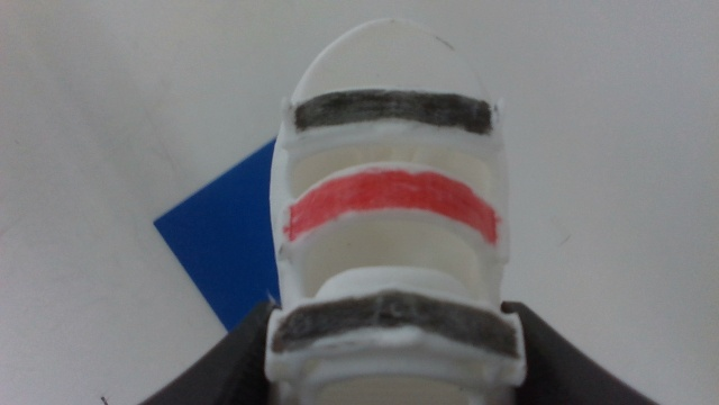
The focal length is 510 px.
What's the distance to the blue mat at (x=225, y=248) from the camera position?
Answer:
Approx. 27.8 cm
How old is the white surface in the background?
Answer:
Can't tell from the photo.
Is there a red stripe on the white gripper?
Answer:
Yes, there is.
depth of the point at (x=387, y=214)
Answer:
Approx. 10.8 cm
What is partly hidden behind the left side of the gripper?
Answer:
A flat-looking blue piece with straight edges
